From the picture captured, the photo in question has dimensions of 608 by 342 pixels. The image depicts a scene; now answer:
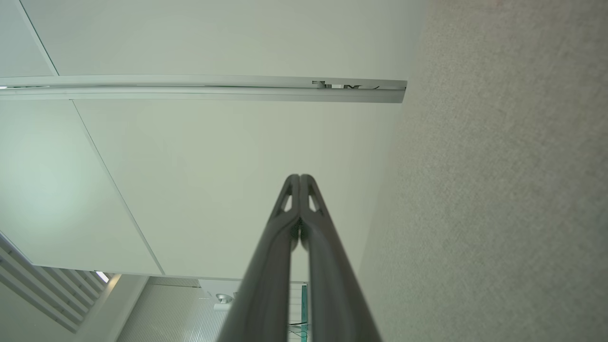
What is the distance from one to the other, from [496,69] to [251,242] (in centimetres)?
103.6

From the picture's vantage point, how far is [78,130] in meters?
0.755

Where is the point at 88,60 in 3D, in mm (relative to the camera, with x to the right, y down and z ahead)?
(-612, -309, 634)

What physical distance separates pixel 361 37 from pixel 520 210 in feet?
1.826

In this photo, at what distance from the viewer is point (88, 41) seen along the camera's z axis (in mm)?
605

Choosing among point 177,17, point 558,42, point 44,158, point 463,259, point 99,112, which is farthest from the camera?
point 44,158

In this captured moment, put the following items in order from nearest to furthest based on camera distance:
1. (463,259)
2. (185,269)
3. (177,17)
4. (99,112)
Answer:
(463,259) < (177,17) < (99,112) < (185,269)

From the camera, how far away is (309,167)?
0.807 meters

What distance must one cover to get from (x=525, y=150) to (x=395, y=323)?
0.317 meters

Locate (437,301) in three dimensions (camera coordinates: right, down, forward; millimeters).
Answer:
(140, 138, 237)

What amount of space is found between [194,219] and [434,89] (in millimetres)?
988

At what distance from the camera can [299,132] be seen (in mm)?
732

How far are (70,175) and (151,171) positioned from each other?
0.348m

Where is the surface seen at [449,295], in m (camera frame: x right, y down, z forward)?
(0.141, 0.122, 0.219)

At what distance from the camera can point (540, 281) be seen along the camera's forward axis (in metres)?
0.134

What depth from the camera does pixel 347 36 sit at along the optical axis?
0.577 meters

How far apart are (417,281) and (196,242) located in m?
1.026

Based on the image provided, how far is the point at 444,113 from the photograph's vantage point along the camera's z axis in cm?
24.1

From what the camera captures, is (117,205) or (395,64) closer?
(395,64)

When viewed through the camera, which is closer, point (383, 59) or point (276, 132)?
point (383, 59)

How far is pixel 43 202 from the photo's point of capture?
0.954 m

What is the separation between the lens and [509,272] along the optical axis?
15.6 centimetres

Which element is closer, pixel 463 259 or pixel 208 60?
pixel 463 259
